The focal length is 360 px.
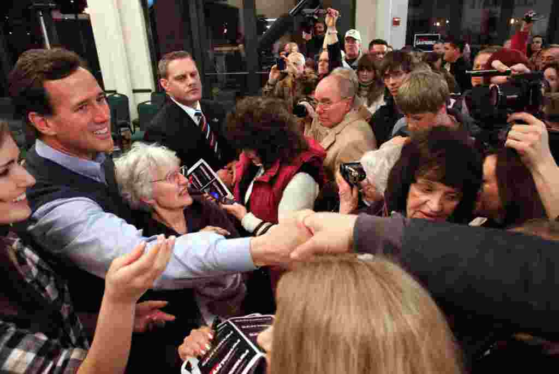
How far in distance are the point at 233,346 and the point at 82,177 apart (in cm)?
72

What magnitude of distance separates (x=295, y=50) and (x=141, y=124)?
3003mm

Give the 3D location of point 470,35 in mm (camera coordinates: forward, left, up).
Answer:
(7785, -4085, 3229)

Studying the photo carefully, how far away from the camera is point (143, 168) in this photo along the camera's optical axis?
1466 mm

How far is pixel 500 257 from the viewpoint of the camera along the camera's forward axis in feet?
2.20

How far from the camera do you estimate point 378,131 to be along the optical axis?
2.59 metres

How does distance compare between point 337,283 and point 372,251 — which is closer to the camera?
point 337,283

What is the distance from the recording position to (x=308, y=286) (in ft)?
1.93

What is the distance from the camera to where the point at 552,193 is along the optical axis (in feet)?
3.74

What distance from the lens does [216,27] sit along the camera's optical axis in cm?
754

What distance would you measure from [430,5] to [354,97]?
6643 mm

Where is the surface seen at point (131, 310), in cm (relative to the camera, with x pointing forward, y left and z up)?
(88, 36, -30)

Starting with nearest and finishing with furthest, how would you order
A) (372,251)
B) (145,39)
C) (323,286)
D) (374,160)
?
(323,286) < (372,251) < (374,160) < (145,39)

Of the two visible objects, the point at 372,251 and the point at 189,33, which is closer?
the point at 372,251

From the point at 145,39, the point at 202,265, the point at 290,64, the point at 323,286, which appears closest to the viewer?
the point at 323,286

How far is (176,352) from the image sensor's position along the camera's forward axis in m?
1.23

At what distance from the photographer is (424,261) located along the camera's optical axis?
70cm

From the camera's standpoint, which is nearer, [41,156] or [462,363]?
[462,363]

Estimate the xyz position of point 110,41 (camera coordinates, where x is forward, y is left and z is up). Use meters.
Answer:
(6.66, 3.09, 2.65)

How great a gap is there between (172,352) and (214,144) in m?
1.60

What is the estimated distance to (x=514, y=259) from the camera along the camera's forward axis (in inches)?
26.1

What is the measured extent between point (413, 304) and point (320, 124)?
2295 mm

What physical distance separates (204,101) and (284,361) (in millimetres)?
2491
